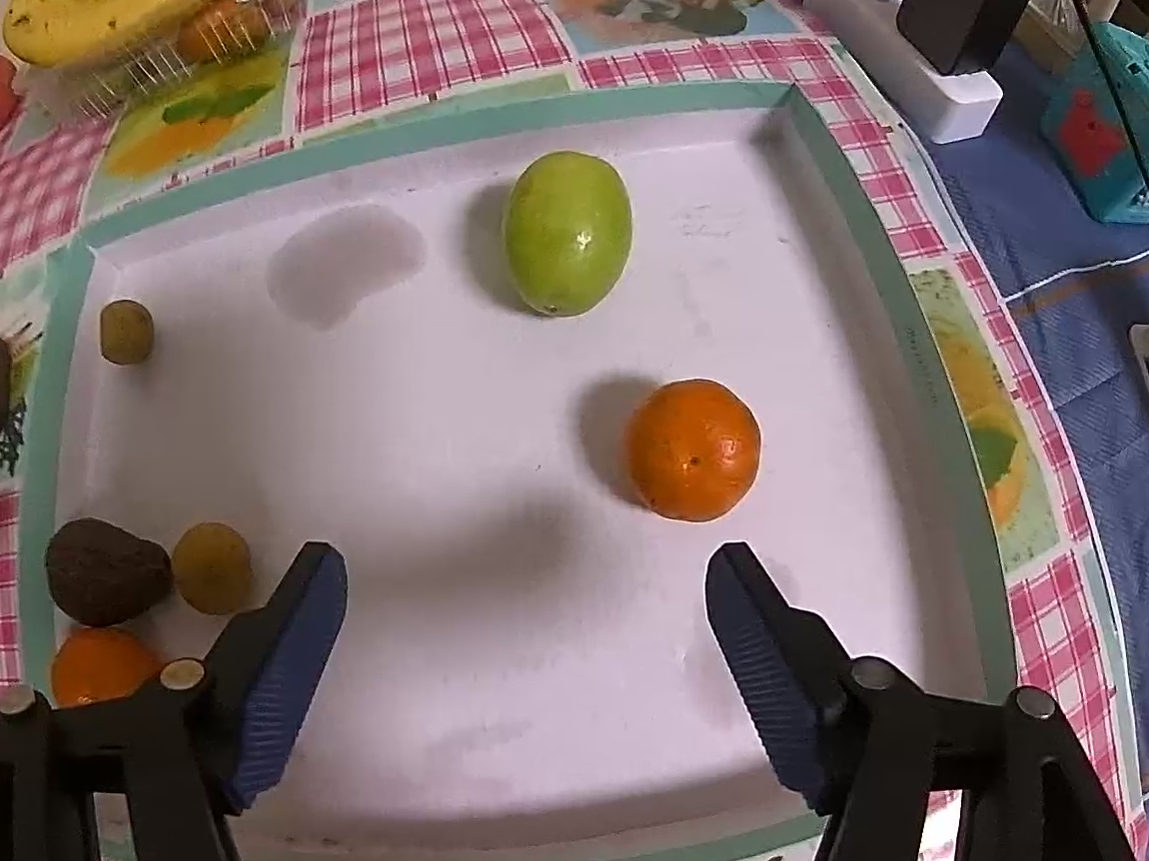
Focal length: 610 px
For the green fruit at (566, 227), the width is 3.6 centimeters.
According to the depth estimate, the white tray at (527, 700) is 15.0 centimeters from the camera.
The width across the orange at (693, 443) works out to 3.4 centimeters.
